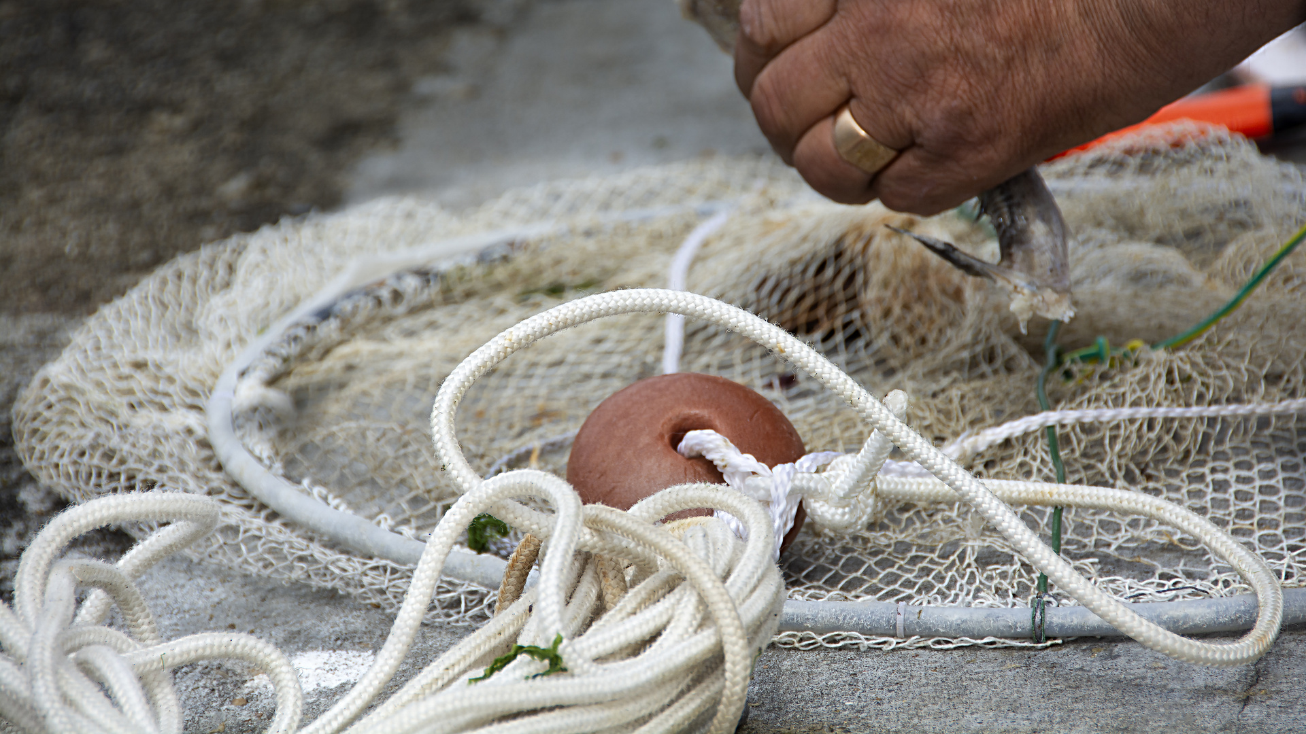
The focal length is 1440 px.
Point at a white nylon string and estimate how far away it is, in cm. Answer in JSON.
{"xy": [681, 283], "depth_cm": 66.4}
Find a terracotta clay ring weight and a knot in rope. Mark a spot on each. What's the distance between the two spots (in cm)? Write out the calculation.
Terracotta clay ring weight: pixel (656, 433), depth ≈ 47.8 cm
Knot in rope: pixel (758, 478), depth ≈ 45.5 cm
Difference in the image plane ≈ 3.5 cm
Depth difference = 47.8 - 45.5 = 2.3 cm
Total distance = √(difference in the image plane² + depth difference²) = √(3.5² + 2.3²) = 4.2 cm
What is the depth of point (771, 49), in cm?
57.7
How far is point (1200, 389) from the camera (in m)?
0.565
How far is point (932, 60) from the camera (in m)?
0.524
